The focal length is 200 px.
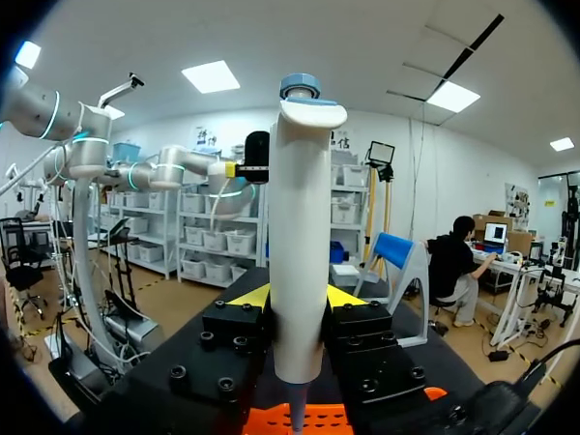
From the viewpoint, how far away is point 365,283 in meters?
0.867

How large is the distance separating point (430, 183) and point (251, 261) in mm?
2830

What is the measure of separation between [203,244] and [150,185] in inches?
74.32

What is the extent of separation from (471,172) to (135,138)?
6412 mm

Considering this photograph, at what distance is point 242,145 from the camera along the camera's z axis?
2310mm

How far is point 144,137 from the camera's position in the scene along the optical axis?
307.8 centimetres

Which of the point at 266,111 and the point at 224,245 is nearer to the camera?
the point at 224,245

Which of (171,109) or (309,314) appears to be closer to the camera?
(309,314)

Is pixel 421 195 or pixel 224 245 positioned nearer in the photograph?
pixel 224 245

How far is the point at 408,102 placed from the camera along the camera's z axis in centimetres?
210.9

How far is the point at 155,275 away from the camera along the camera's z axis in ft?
8.050

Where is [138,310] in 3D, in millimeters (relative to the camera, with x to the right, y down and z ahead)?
(-1465, 901, 1406)

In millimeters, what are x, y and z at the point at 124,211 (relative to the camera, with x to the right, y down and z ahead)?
(-3122, -94, 2894)

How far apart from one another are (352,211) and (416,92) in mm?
1755

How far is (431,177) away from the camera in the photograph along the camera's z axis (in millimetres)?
2504

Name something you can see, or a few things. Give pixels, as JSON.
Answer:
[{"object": "pipette", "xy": [297, 268]}, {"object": "basket", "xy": [325, 433]}]

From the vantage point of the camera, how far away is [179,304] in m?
1.853

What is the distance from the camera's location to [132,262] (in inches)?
108.45
